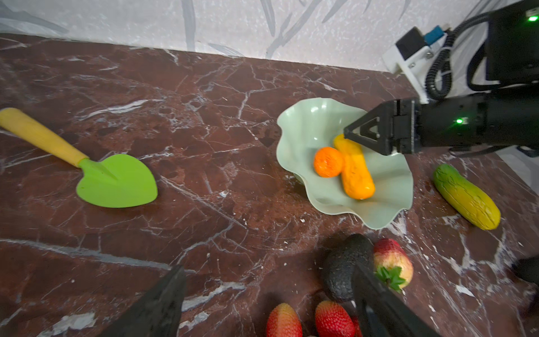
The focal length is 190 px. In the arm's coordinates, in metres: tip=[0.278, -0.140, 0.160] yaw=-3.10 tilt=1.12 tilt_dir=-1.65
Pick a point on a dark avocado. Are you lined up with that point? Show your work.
Dark avocado: pixel (354, 252)
Where the gripper would land, going straight down: (236, 300)
Offset right in the picture ≈ 0.135 m
Offset up in the picture ≈ 0.043 m
Picture right, in the arm's axes = (cos(yaw), sin(yaw)) = (cos(-3.10), sin(-3.10)) = (-0.999, -0.042)
Picture up, in the arm's axes = (-sin(yaw), cos(yaw)) = (0.042, -0.999)
Move = offset right × picture right + offset up × picture up = 0.135 × (-0.999, -0.042) + 0.043 × (0.042, -0.999) = (-0.133, -0.049) m
Goal = tip + move = (0.278, -0.140) + (-0.133, -0.049) = (0.145, -0.189) m
Length of the move = √((-0.133)² + (-0.049)²) = 0.142 m
Lined up (within 0.02 m)? 0.142 ≥ 0.02, so no
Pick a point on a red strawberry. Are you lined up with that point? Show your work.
Red strawberry: pixel (332, 318)
Where the gripper would land, going straight down: (236, 300)
Offset right in the picture ≈ 0.098 m
Offset up in the picture ≈ -0.017 m
Picture right, in the arm's axes = (cos(yaw), sin(yaw)) = (cos(-3.10), sin(-3.10)) = (-0.999, -0.042)
Picture up, in the arm's axes = (-sin(yaw), cos(yaw)) = (0.042, -0.999)
Move = offset right × picture right + offset up × picture up = 0.098 × (-0.999, -0.042) + (-0.017) × (0.042, -0.999) = (-0.099, 0.013) m
Goal = tip + move = (0.278, -0.140) + (-0.099, 0.013) = (0.179, -0.127) m
Length of the move = √((-0.099)² + 0.013²) = 0.100 m
Lined up (within 0.02 m)? 0.100 ≥ 0.02, so no
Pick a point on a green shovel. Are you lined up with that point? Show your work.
Green shovel: pixel (116, 184)
Where the gripper would land, going straight down: (236, 300)
Offset right in the picture ≈ -0.167 m
Offset up in the picture ≈ 0.120 m
Picture right, in the arm's axes = (cos(yaw), sin(yaw)) = (cos(-3.10), sin(-3.10)) = (-0.999, -0.042)
Picture up, in the arm's axes = (-sin(yaw), cos(yaw)) = (0.042, -0.999)
Move = offset right × picture right + offset up × picture up = -0.167 × (-0.999, -0.042) + 0.120 × (0.042, -0.999) = (0.172, -0.113) m
Goal = tip + move = (0.278, -0.140) + (0.172, -0.113) = (0.450, -0.253) m
Length of the move = √(0.172² + (-0.113)²) = 0.206 m
Lined up (within 0.02 m)? 0.206 ≥ 0.02, so no
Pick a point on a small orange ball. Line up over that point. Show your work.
Small orange ball: pixel (328, 163)
Where the gripper would land, going straight down: (236, 300)
Offset right in the picture ≈ 0.127 m
Offset up in the picture ≈ 0.169 m
Picture right, in the arm's axes = (cos(yaw), sin(yaw)) = (cos(-3.10), sin(-3.10)) = (-0.999, -0.042)
Picture up, in the arm's axes = (-sin(yaw), cos(yaw)) = (0.042, -0.999)
Move = offset right × picture right + offset up × picture up = 0.127 × (-0.999, -0.042) + 0.169 × (0.042, -0.999) = (-0.120, -0.174) m
Goal = tip + move = (0.278, -0.140) + (-0.120, -0.174) = (0.158, -0.314) m
Length of the move = √((-0.120)² + (-0.174)²) = 0.211 m
Lined up to begin with (within 0.02 m)? 0.211 ≥ 0.02, so no
